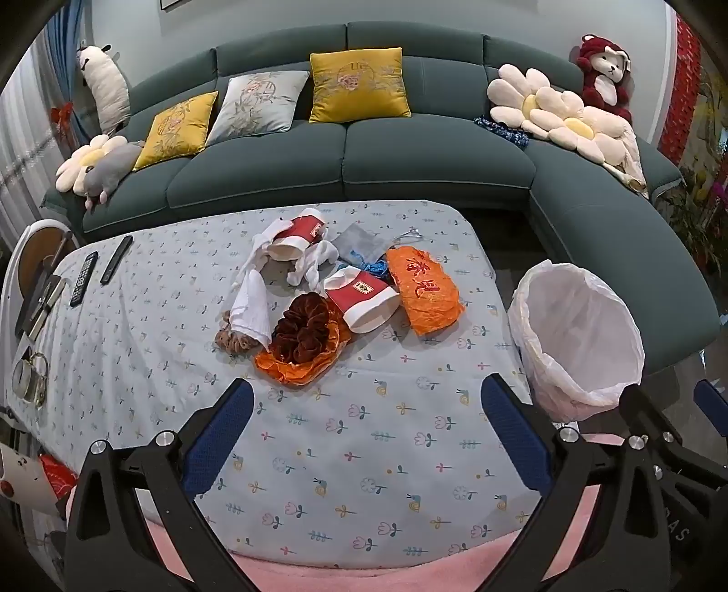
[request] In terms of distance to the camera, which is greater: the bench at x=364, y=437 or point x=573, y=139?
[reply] point x=573, y=139
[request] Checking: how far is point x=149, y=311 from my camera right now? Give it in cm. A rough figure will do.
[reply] 39
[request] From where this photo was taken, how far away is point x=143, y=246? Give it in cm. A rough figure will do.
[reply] 51
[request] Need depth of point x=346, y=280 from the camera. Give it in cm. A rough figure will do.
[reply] 38
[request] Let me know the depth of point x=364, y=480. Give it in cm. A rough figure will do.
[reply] 25
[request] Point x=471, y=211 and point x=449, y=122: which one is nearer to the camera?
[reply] point x=449, y=122
